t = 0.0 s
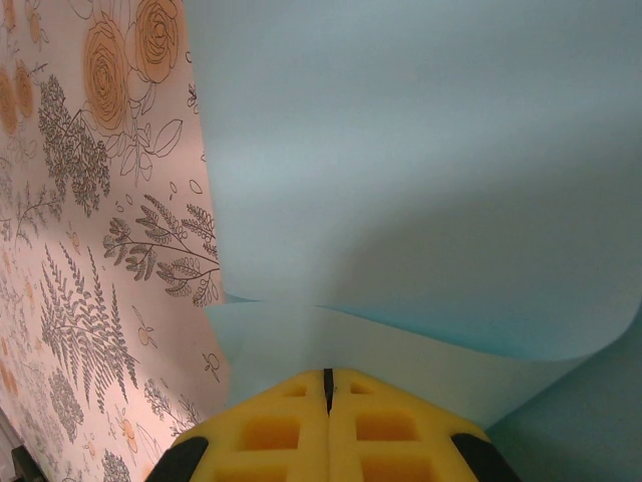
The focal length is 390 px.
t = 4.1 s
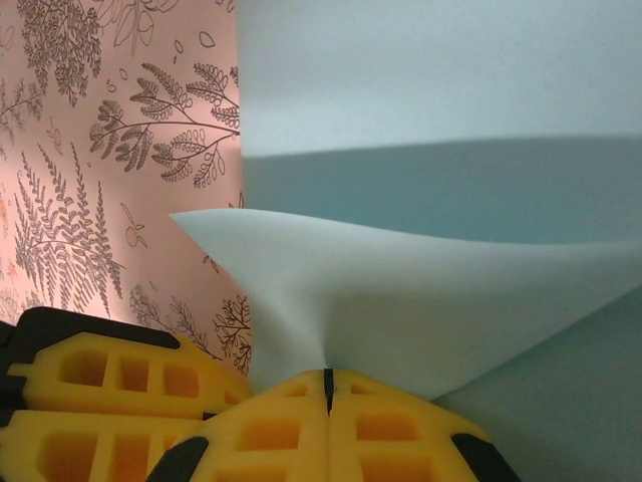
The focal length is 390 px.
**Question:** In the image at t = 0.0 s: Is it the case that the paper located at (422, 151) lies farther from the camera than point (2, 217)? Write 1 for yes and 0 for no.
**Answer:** 0

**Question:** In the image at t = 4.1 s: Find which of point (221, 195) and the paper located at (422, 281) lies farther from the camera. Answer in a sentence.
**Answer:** Of point (221, 195) and the paper located at (422, 281), the one farther from the camera is point (221, 195).

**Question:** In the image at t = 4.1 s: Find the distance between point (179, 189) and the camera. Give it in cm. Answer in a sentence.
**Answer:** The distance between the lens and point (179, 189) is 12.3 cm.

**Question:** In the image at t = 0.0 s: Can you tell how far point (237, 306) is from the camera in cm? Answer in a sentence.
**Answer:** Point (237, 306) lies at roughly 11.6 cm from the camera.

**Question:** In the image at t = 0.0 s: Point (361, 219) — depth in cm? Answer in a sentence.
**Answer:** Relative to the camera, point (361, 219) sits at a depth of 8.2 cm.

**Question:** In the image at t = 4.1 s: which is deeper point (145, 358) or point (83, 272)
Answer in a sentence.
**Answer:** Between point (145, 358) and point (83, 272), the one lying at greater depth is point (83, 272).

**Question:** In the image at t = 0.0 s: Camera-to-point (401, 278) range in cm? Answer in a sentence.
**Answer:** The distance from the camera to point (401, 278) is 7.8 cm.

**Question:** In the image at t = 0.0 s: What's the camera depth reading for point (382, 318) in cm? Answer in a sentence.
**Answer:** The camera sees point (382, 318) at a depth of 8.3 cm.

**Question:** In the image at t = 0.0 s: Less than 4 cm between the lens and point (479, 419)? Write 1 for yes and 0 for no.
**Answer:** 0

